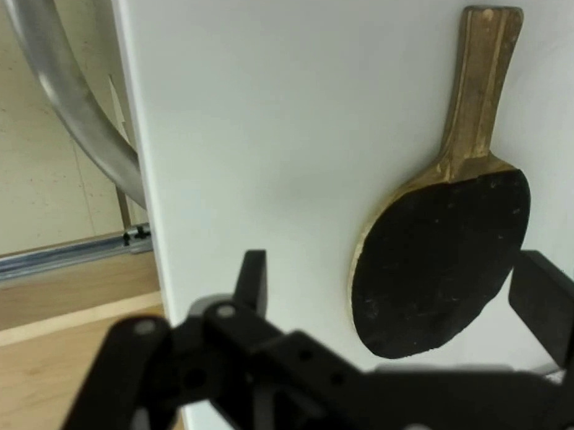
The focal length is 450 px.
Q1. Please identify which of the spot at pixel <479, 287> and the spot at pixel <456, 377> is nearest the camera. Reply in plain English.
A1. It's the spot at pixel <456, 377>.

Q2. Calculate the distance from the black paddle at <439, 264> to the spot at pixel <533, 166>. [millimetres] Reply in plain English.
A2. Somewhere around 107 millimetres.

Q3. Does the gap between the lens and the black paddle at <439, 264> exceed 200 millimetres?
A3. yep

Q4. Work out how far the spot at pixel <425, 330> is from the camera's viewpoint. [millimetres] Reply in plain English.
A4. It's about 347 millimetres away.

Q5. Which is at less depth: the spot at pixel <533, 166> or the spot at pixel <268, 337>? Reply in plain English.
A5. That would be the spot at pixel <268, 337>.

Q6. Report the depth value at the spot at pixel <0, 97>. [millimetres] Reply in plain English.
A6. Depth: 928 millimetres.

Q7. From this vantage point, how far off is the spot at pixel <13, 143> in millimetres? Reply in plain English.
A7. The depth is 973 millimetres.

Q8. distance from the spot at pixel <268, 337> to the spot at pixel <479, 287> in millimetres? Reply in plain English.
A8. Roughly 299 millimetres.

